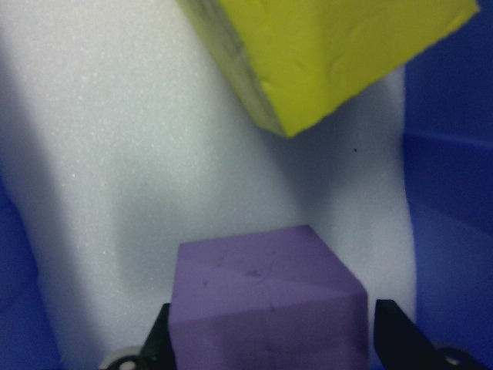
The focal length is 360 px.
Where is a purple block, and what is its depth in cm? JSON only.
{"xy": [266, 297], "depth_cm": 10.9}
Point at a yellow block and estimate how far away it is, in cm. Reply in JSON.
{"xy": [330, 54], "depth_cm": 8.9}
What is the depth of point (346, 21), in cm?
8.8
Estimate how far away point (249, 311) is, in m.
0.10
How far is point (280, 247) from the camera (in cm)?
14.3
